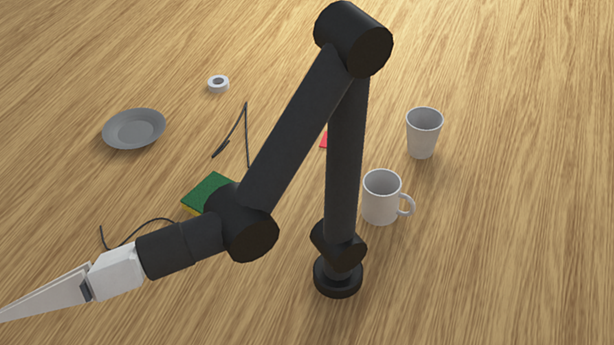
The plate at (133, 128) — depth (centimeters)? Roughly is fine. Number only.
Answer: 142
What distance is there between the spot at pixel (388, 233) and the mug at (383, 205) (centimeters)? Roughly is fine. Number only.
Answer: 7
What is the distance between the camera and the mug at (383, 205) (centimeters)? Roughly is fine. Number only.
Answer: 114
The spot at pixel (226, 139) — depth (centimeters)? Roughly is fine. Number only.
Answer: 138
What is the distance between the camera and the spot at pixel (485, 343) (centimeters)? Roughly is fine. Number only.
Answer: 100
